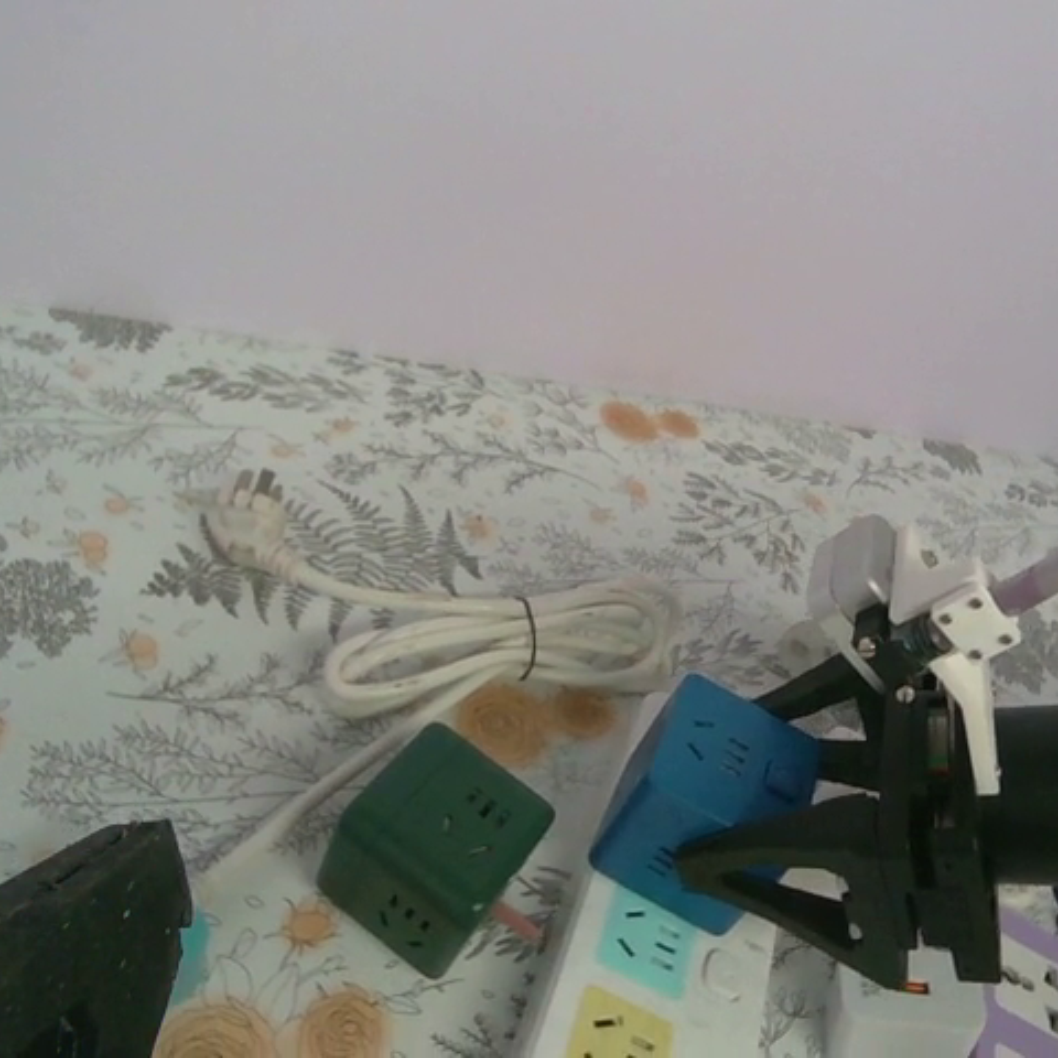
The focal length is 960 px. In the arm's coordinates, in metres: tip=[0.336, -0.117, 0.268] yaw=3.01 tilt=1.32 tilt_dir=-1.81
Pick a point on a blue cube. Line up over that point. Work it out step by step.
Blue cube: pixel (721, 765)
Going straight down, the gripper lands: below the image
Offset right in the image ≈ 0.107 m
Offset up in the image ≈ 0.150 m
Image right, in the arm's axes = (cos(yaw), sin(yaw)) = (cos(3.01), sin(3.01)) = (-0.991, 0.131)
Image up, in the arm's axes = (-sin(yaw), cos(yaw)) = (-0.131, -0.991)
Move = offset right × image right + offset up × image up = 0.107 × (-0.991, 0.131) + 0.150 × (-0.131, -0.991) = (-0.126, -0.135) m
New position = tip + move = (0.336, -0.117) + (-0.126, -0.135) = (0.210, -0.252) m
Length of the move = √((-0.126)² + (-0.135)²) = 0.185 m
Already lined up (within 0.02 m)? 0.185 ≥ 0.02, so no
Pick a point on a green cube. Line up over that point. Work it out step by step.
Green cube: pixel (441, 827)
Going straight down, the gripper lands: below the image
Offset right in the image ≈ 0.018 m
Offset up in the image ≈ 0.123 m
Image right, in the arm's axes = (cos(yaw), sin(yaw)) = (cos(3.01), sin(3.01)) = (-0.991, 0.131)
Image up, in the arm's axes = (-sin(yaw), cos(yaw)) = (-0.131, -0.991)
Move = offset right × image right + offset up × image up = 0.018 × (-0.991, 0.131) + 0.123 × (-0.131, -0.991) = (-0.034, -0.120) m
New position = tip + move = (0.336, -0.117) + (-0.034, -0.120) = (0.302, -0.237) m
Length of the move = √((-0.034)² + (-0.120)²) = 0.125 m
Already lined up (within 0.02 m)? 0.125 ≥ 0.02, so no
